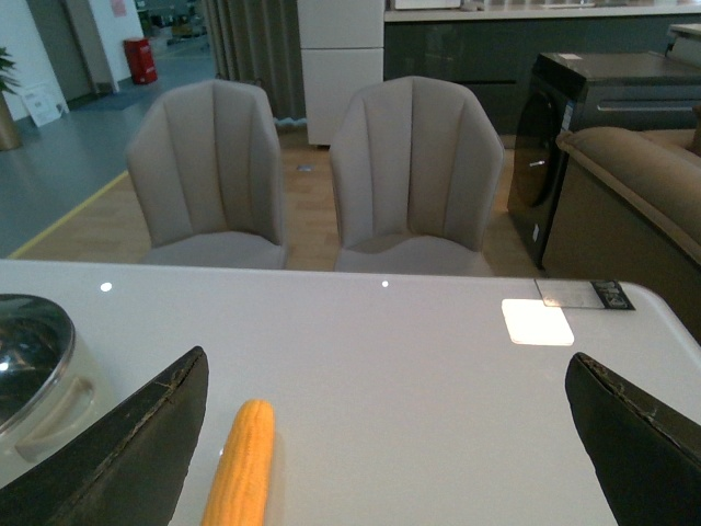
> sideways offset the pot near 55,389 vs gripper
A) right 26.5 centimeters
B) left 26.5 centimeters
B)
